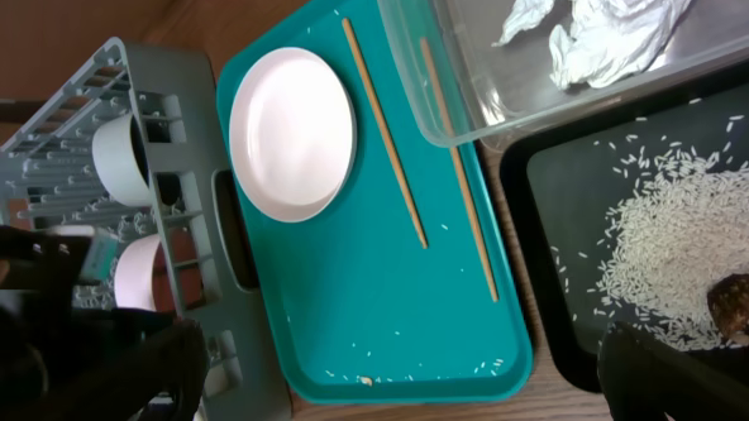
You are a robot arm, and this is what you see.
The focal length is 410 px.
Input: The teal tray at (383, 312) sideways from the fingers: how far?
Output: 0.019 m left
Input: Distance the end effector must still advance to draw even with the teal tray?
Output: 0.256 m
